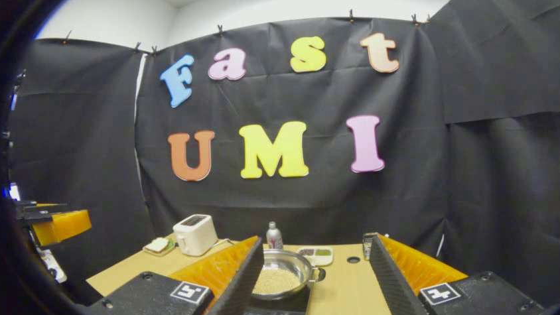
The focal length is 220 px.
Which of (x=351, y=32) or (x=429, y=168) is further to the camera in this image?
(x=351, y=32)

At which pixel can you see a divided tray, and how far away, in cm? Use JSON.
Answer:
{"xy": [316, 254], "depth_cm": 80.5}

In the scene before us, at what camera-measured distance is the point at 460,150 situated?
728mm

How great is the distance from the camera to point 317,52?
106.9cm

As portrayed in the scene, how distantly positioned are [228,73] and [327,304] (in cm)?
136.3

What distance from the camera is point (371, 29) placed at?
3.143 feet

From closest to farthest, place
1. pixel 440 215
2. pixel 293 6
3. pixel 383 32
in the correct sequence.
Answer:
pixel 440 215 < pixel 383 32 < pixel 293 6

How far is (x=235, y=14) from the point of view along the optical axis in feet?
4.106

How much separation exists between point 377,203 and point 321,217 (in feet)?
0.953

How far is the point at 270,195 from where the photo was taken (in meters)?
1.088

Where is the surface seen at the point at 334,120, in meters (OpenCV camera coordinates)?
(0.266, -0.212, 1.030)

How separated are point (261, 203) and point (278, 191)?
4.72 inches

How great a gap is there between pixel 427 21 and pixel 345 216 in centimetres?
137.2

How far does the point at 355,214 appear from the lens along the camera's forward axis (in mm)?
973

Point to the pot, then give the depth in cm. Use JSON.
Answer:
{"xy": [280, 276], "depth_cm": 61.7}

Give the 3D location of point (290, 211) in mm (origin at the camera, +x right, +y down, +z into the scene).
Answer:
(46, 313, 1055)

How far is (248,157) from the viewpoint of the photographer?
3.697 feet

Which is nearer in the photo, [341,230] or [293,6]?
[341,230]

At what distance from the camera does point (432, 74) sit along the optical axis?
0.840m
